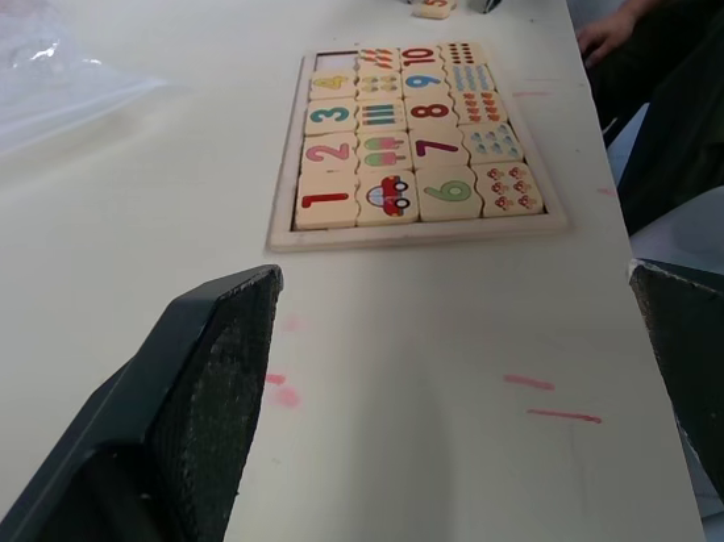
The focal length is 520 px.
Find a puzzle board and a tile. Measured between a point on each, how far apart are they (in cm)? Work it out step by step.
Puzzle board: at (412, 150), depth ≈ 26.6 cm
Tile: at (448, 192), depth ≈ 24.1 cm
Offset in the image plane ≈ 2.8 cm
Depth offset = 26.6 − 24.1 = 2.5 cm
Straight-line distance = √(offset in the image plane² + depth offset²) = √(2.8² + 2.5²) = 3.8 cm
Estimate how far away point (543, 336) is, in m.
0.19
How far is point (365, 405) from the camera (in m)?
0.17
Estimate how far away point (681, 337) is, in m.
0.09
